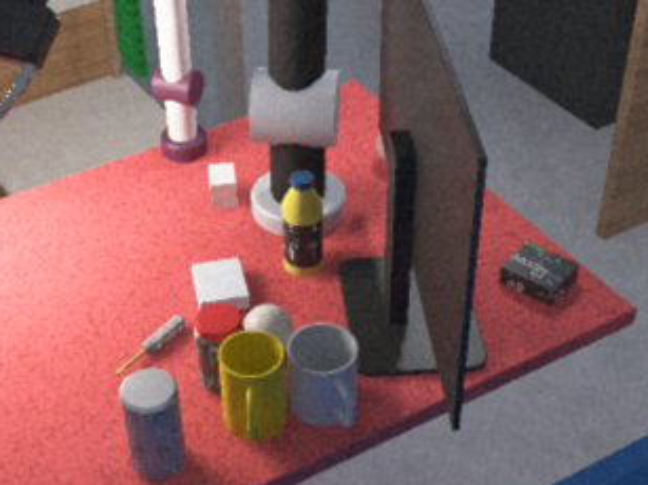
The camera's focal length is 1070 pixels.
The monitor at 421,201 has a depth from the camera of 126 cm.
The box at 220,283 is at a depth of 147 cm.
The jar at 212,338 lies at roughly 128 cm from the camera.
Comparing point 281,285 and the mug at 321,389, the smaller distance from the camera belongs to the mug at 321,389.
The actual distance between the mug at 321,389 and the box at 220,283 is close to 27 cm.
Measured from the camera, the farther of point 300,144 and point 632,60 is point 632,60.
